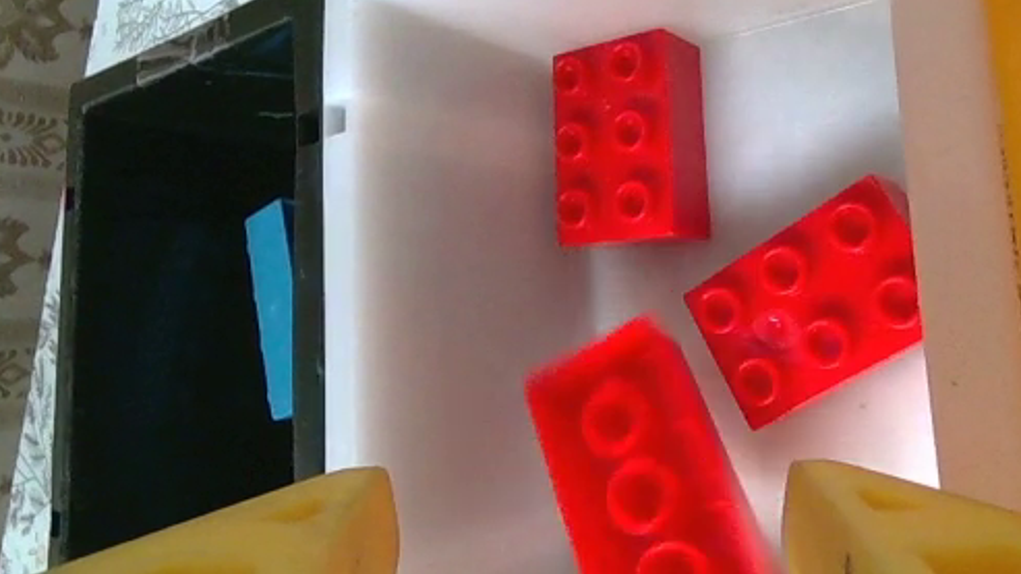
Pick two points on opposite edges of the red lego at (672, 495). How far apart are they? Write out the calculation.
Real span ≈ 3.3 cm
Edges: (569, 534), (732, 474)
Apparent span = √((732 − 569)² + (534 − 474)²) = 174 px
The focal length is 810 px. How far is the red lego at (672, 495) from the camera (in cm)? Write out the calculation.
Depth = focal length × real span / apparent span = 810 × 3.3 / 174 = 15.4 cm
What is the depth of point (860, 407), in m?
0.17
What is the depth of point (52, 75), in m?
0.48
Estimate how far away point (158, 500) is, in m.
0.23
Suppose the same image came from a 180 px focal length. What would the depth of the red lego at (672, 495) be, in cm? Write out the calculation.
Depth = focal length × real span / apparent span = 180 × 3.3 / 174 = 3.4 cm
